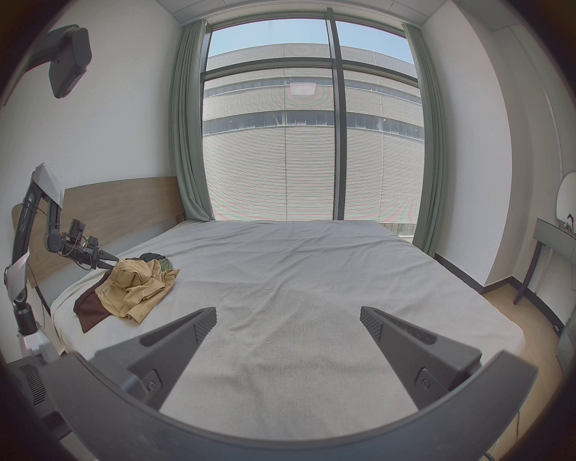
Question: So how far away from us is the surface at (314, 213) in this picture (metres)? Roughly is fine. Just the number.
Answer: 1.6

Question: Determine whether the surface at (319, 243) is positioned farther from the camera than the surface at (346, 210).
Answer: no

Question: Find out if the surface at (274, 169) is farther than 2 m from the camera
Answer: no

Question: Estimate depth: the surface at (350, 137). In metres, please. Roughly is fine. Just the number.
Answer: 1.2

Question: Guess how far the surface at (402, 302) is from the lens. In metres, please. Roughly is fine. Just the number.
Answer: 0.4

